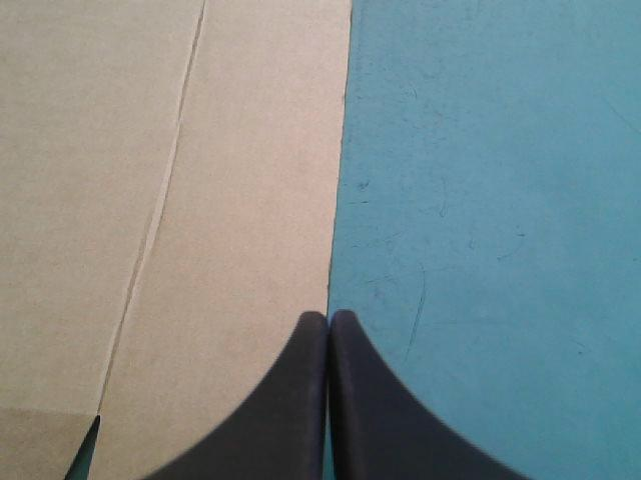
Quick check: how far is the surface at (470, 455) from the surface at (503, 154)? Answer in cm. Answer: Approx. 25.0 cm.
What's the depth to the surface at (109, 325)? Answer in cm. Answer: Approx. 24.8 cm.
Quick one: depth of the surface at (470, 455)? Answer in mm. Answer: Approx. 65 mm.
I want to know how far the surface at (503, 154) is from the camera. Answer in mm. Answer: Approx. 289 mm.
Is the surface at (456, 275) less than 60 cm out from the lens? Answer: Yes.
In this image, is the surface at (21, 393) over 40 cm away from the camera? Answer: No.
